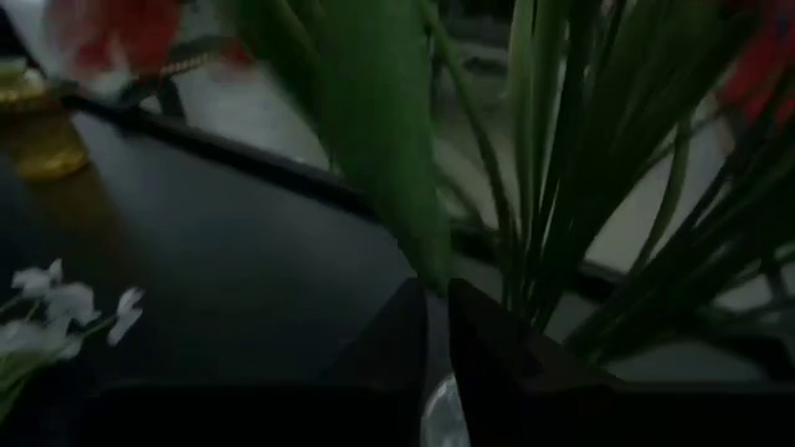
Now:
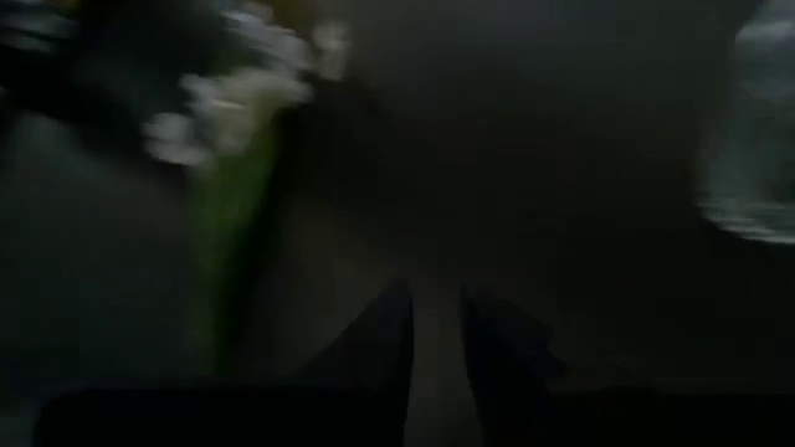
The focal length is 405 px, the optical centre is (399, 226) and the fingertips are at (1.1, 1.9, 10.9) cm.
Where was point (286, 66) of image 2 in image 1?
[61, 321]
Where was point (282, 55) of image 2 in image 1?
[61, 309]
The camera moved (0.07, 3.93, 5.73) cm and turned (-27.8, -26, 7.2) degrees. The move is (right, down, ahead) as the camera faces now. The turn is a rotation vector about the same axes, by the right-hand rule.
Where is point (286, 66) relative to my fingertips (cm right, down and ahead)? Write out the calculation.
In image 1: (61, 321)
Lens distortion: small
Corrected for the turn = (61, 321) rotated by (27.8, 26, -7.2) degrees = (302, 142)
Shift in y = 142 - 66 = 76 px
Pixels from centre = 142 - 226 = -84 px
Depth = (focal length · move down - pixels from centre · move ahead) / shift = (405 · 3.93 - (-84) · 5.73) / 76 = (1591.65 - (-481.32)) / 76 = 2072.97 / 76 = 27.3 cm
Right of the camera = (x - centre x) · depth / focal length = (286 - 399) · 27.3 / 405 = -7.6 cm
Down from the camera = (y - centre y) · depth / focal length = (66 - 226) · 27.3 / 405 = -10.8 cm
From the fingertips = (right, down, depth) - fingertips = (-7.6, -10.8, 27.3) - (1.1, 1.9, 10.9) = (-8.7, -12.7, 16.4) cm
Between the fingers? no
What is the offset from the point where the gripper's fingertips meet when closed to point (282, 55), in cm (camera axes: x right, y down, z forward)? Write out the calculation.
In image 1: (61, 309)
Lens distortion: small
Corrected for the turn = (61, 309) rotated by (27.8, 26, -7.2) degrees = (299, 133)
Shift in y = 133 - 55 = 78 px
Pixels from centre = 133 - 226 = -93 px
Depth = (focal length · move down - pixels from centre · move ahead) / shift = (405 · 3.93 - (-93) · 5.73) / 78 = (1591.65 - (-532.89)) / 78 = 2124.54 / 78 = 27.2 cm
Right of the camera = (x - centre x) · depth / focal length = (282 - 399) · 27.2 / 405 = -7.9 cm
Down from the camera = (y - centre y) · depth / focal length = (55 - 226) · 27.2 / 405 = -11.5 cm
From the fingertips = (right, down, depth) - fingertips = (-7.9, -11.5, 27.2) - (1.1, 1.9, 10.9) = (-9.0, -13.4, 16.3) cm
Between the fingers? no
